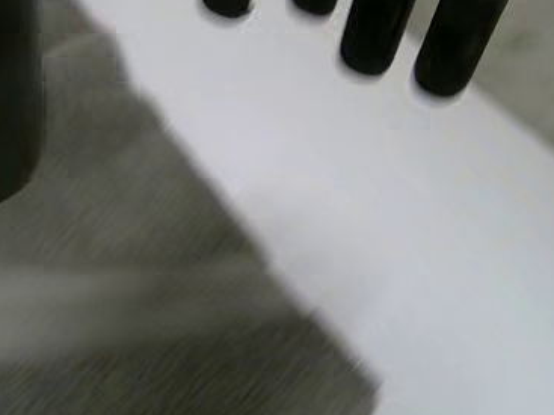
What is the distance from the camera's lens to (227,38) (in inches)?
21.19

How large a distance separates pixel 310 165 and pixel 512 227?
0.205 meters

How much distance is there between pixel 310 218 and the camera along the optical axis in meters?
0.460

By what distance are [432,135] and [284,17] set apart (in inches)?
7.57

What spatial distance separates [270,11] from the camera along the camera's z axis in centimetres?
60.7

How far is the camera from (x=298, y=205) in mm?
461

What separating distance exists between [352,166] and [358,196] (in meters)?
0.031

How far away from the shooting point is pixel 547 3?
63.9cm

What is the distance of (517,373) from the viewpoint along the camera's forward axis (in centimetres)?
46.1

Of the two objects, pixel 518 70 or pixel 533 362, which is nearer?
pixel 533 362

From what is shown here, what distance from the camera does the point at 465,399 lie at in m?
0.431

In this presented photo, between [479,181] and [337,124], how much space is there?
0.506 feet

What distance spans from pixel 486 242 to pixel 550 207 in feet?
0.405

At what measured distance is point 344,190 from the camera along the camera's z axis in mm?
491

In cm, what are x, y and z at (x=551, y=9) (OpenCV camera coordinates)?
(29.3, -21.2, 63.9)

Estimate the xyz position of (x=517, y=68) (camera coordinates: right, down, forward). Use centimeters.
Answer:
(27.1, -15.8, 68.1)

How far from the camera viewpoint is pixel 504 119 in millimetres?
685

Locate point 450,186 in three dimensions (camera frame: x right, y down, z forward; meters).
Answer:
(0.156, -0.020, 0.553)

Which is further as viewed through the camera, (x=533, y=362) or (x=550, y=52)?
(x=550, y=52)

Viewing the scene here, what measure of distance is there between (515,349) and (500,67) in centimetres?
35.2
